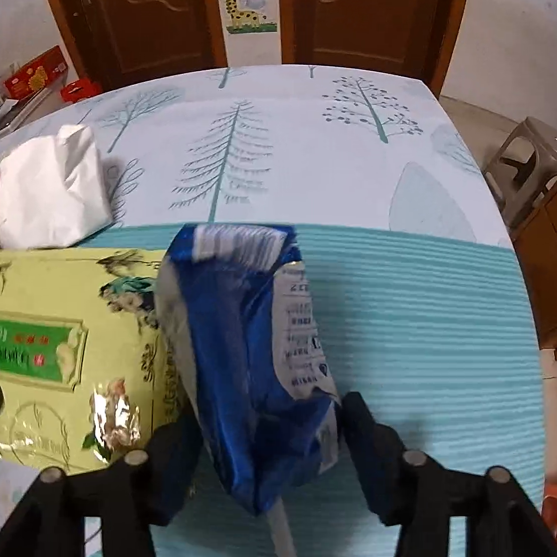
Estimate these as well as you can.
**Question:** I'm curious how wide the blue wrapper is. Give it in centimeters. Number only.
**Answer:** 4.7

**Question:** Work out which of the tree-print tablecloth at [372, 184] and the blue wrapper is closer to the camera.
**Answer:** blue wrapper

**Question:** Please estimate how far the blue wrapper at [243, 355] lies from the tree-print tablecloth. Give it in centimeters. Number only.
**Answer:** 14.5

